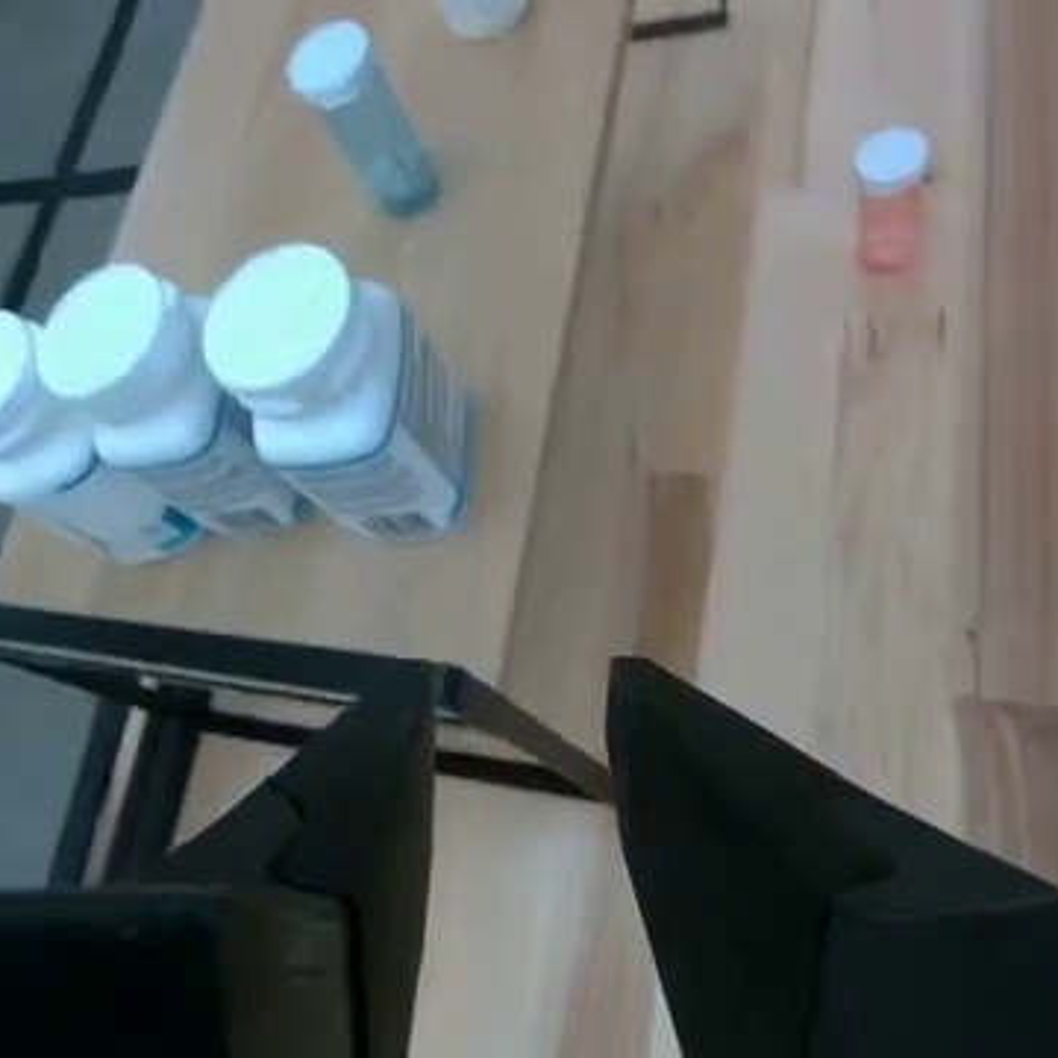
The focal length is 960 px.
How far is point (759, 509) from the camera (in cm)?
39.5
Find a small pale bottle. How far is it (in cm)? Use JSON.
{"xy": [894, 151], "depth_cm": 36.3}
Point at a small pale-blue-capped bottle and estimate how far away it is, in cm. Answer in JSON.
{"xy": [339, 77], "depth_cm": 27.5}
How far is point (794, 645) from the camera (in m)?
0.370
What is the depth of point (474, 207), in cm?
31.7
